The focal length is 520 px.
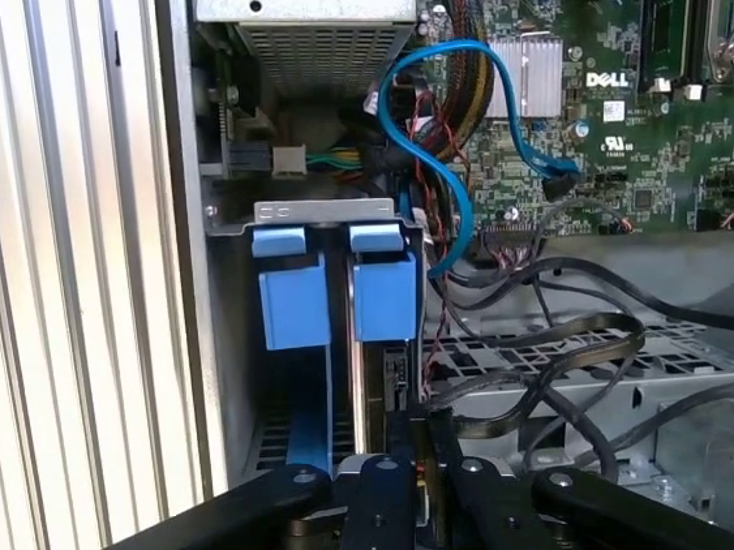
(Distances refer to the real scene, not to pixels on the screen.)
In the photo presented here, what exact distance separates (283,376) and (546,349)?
15.8cm

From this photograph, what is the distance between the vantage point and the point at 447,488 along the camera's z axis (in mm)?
111

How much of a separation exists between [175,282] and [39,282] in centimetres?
7.8

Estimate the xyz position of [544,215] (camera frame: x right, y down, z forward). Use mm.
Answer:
(107, -36, 310)

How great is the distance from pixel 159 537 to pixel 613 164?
314 mm

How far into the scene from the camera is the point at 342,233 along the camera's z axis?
0.176 meters

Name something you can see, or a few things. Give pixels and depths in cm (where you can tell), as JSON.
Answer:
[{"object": "blue wire", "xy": [464, 206]}, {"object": "disk", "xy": [383, 303], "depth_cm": 17.1}]

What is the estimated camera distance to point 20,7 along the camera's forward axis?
28.0 cm

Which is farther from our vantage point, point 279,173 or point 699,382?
point 699,382

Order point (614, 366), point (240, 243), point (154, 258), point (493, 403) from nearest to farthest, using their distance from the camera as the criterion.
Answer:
point (240, 243) → point (493, 403) → point (614, 366) → point (154, 258)

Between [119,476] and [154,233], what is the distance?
6.16 inches

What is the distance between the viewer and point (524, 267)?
12.31 inches

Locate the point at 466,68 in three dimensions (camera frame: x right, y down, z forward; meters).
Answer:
(0.045, -0.093, 0.231)

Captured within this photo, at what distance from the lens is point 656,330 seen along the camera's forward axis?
31.1 cm

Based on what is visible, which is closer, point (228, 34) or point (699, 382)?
point (228, 34)

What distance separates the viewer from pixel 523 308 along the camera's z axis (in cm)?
33.4

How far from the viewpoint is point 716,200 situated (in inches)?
12.78

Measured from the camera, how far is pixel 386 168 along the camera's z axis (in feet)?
0.804
